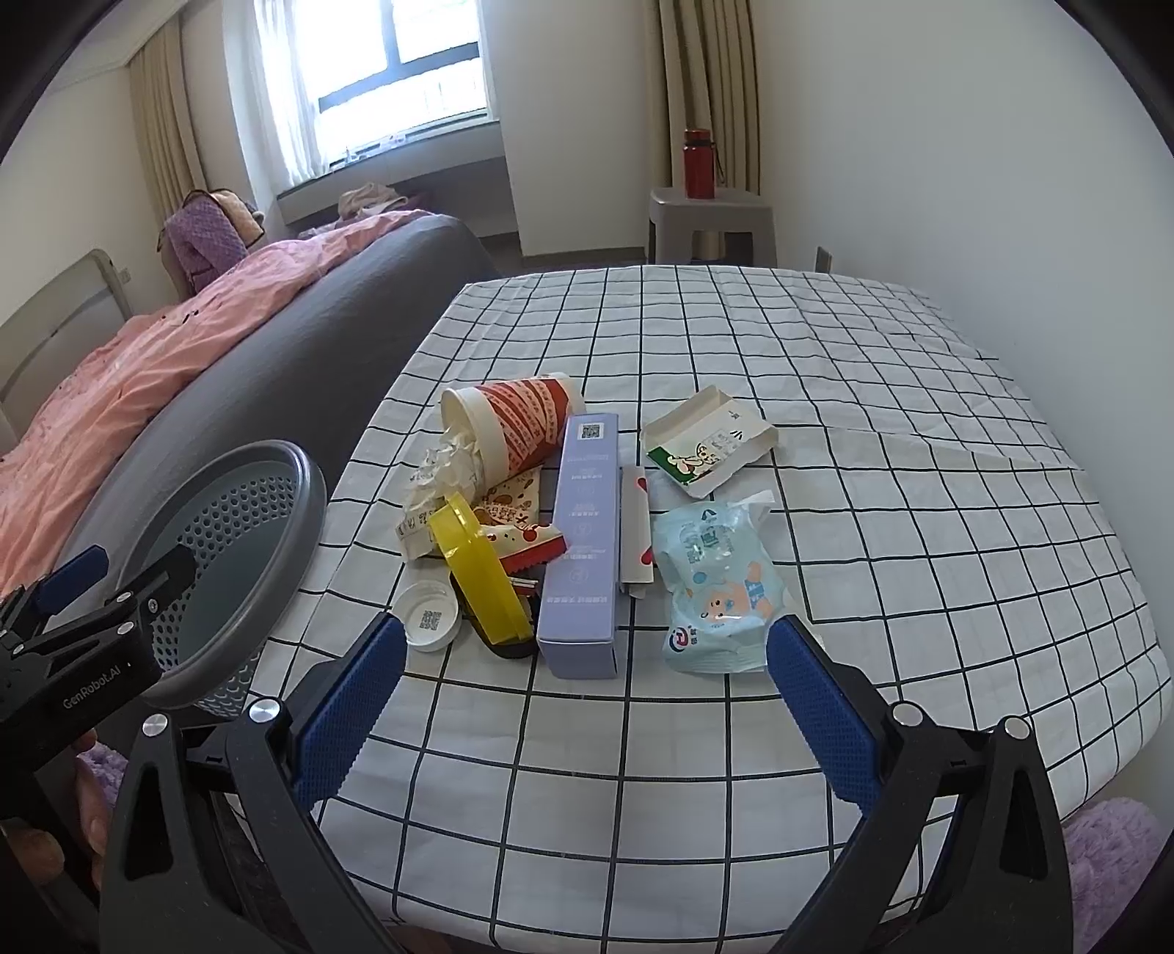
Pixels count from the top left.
- Leaving out the nearer of the tipped paper cup and the yellow lid to the camera, is the yellow lid the one left?
- no
- Would the yellow lid need a longer hook than the tipped paper cup to pull it in to the camera?
- no
